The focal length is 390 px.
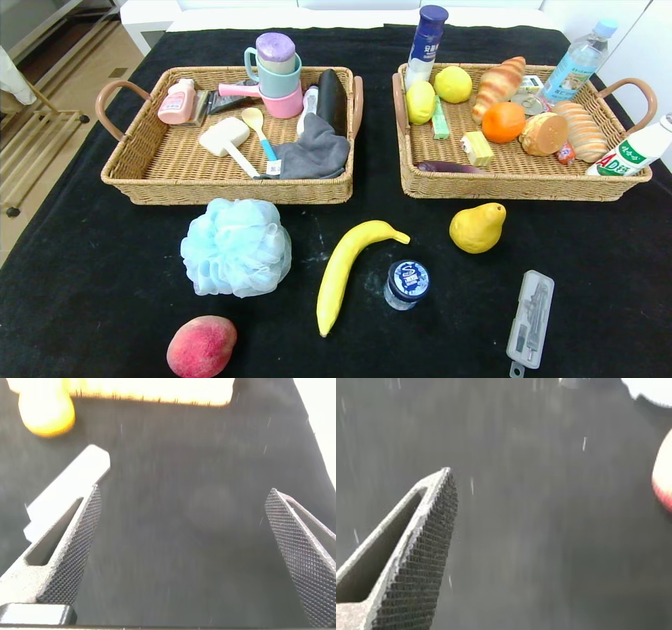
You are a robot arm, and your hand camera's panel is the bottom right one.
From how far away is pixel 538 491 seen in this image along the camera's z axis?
30.2 centimetres

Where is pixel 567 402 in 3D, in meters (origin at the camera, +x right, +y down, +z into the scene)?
(0.057, -0.090, 0.337)

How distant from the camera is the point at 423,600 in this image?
0.342 feet

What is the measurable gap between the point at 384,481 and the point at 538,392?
0.151m

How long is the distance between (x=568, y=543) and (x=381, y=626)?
212 mm

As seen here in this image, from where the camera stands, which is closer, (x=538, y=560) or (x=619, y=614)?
(x=619, y=614)

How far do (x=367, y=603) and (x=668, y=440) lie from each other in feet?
0.753

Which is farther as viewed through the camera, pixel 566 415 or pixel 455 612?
pixel 566 415

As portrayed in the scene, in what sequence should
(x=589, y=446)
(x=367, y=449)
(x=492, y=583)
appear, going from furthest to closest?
(x=367, y=449)
(x=589, y=446)
(x=492, y=583)

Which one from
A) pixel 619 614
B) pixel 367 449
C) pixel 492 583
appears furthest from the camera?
pixel 367 449

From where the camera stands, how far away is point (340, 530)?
31.2 centimetres

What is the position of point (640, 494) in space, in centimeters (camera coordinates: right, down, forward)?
(10.6, -0.7, 28.9)

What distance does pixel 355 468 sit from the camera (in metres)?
0.335

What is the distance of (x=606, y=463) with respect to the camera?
30.6 cm

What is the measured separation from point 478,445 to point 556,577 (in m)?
0.130

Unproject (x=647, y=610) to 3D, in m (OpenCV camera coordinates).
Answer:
(0.096, 0.071, 0.251)

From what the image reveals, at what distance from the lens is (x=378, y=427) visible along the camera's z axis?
35.2cm

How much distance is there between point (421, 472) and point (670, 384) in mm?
211

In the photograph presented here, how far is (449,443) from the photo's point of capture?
0.334 metres

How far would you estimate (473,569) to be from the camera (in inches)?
11.12

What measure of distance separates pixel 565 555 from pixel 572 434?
10.7 cm

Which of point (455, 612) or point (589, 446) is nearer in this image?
point (455, 612)

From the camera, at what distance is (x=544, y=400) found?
34.2 cm
